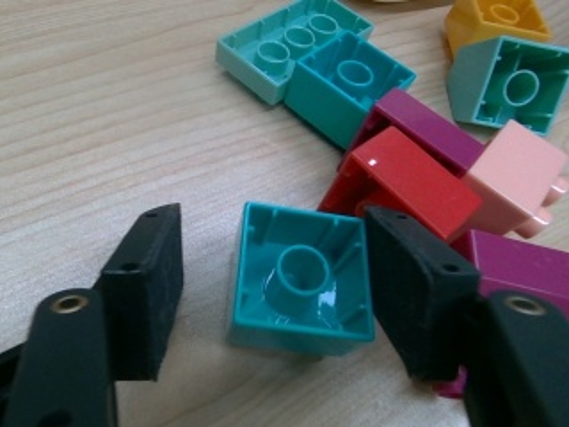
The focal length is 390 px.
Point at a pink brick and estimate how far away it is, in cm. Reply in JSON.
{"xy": [520, 177], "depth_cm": 10.5}
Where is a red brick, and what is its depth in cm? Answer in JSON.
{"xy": [400, 182], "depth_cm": 9.9}
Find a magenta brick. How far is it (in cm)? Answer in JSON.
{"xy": [539, 274], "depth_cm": 8.9}
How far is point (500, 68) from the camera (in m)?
0.152
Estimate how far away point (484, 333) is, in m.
0.063
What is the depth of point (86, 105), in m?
0.138
